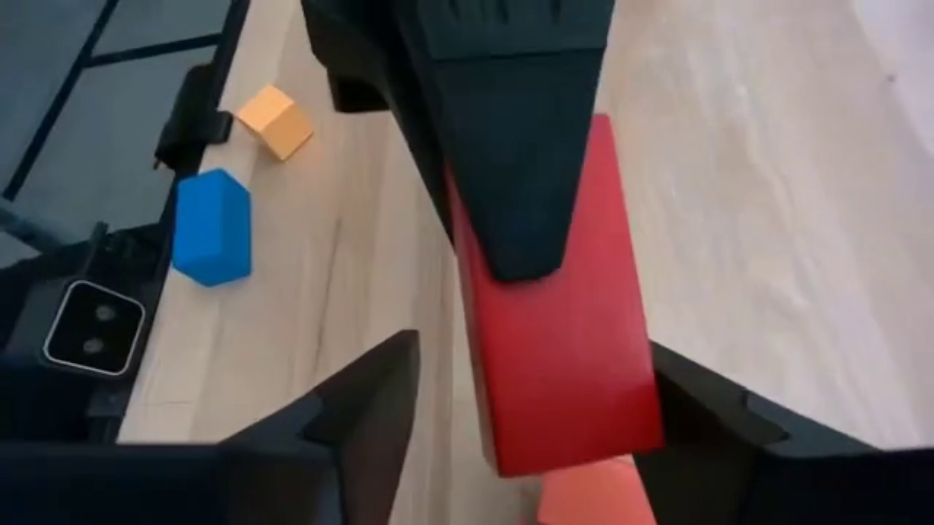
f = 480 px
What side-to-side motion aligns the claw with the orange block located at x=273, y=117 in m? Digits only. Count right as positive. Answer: -0.13
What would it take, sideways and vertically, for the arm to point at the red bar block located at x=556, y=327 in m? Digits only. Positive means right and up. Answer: [0.00, 0.02]
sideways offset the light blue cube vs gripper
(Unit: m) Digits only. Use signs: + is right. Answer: -0.16
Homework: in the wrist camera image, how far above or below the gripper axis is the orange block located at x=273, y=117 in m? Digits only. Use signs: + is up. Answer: 0.04
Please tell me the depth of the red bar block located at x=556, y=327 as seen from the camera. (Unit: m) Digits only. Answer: 0.08
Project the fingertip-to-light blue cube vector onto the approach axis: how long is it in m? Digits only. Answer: 0.17
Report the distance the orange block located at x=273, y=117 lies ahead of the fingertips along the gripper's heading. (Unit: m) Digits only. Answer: 0.21
